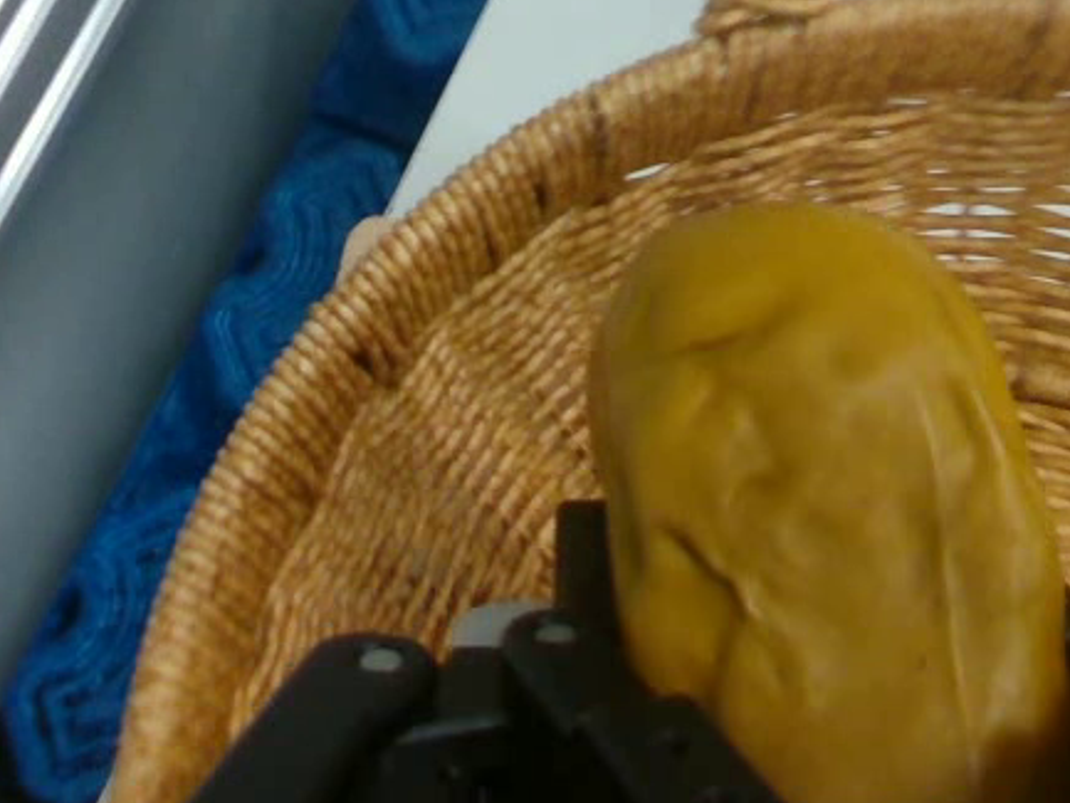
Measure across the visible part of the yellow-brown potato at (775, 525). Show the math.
Real size ≈ 4.1 cm
Endpoints: (610, 551), (1042, 483)
Apparent size = sqrt((1042 - 610)^2 + (551 - 483)^2) = 437 px
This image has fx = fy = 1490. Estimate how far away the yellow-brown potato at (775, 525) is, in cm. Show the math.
Distance = focal length * real size / apparent size = 1490 * 4.1 / 437 = 14.0 cm
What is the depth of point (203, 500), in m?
0.229
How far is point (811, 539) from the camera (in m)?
0.135
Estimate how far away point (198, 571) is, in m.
0.226
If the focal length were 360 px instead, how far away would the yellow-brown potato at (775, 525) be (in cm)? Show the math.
Distance = focal length * real size / apparent size = 360 * 4.1 / 437 = 3.4 cm
